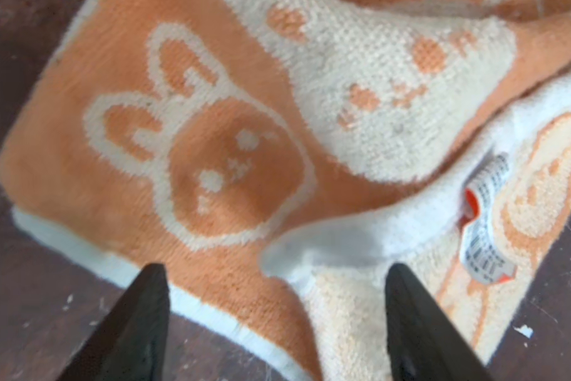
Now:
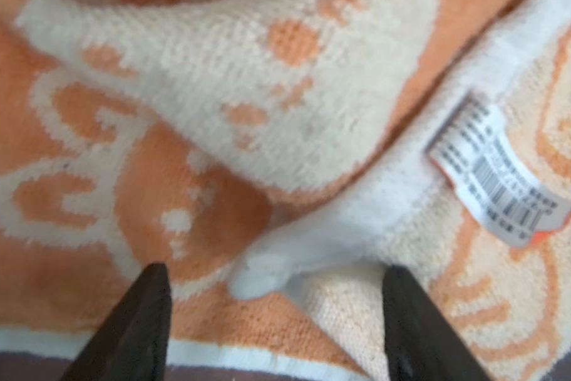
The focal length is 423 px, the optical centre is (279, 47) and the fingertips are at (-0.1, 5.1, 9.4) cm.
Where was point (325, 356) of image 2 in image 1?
[276, 338]
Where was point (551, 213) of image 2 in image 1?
[501, 266]
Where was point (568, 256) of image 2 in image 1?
[495, 303]
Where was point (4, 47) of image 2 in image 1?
out of view
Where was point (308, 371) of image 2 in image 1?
[259, 347]
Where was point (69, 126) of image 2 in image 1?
[163, 72]
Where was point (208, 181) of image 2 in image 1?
[245, 158]
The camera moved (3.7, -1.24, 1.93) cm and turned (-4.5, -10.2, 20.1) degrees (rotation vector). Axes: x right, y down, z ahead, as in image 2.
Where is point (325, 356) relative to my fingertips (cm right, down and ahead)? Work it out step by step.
Match in image 1: (276, 338)
Lens distortion: small
Corrected for the turn = (276, 338) rotated by (4.5, 10.2, -20.1) degrees = (443, 272)
Parallax in x = 443 - 325 = 118 px
Pixels from centre = 443 - 279 = 164 px
Depth = (focal length · move right - pixels from centre · move ahead) / parallax = (423 · 3.7 - 164 · 1.93) / 118 = (1565.1 - 316.52) / 118 = 1248.58 / 118 = 10.6 cm
Right of the camera ≈ 1.2 cm
Down from the camera ≈ 7.2 cm
Offset = (right, down, depth) - fingertips = (1.2, 7.2, 10.6) - (-0.1, 5.1, 9.4) = (1.3, 2.1, 1.2) cm
Between the fingers? no
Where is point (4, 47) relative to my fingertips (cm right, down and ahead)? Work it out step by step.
Match in image 1: out of view, so can't triangulate
Depth by eye ≈ 8.5 cm
Right of the camera = (x - centre x) · depth / focal length = (4 - 279) · 8.5 / 423 = -5.5 cm
Down from the camera = (y - centre y) · depth / focal length = (47 - 47) · 8.5 / 423 = 0.0 cm
Offset = (right, down, depth) - fingertips = (-5.5, 0.0, 8.5) - (-0.1, 5.1, 9.4) = (-5.4, -5.1, -0.9) cm
Between the fingers? no
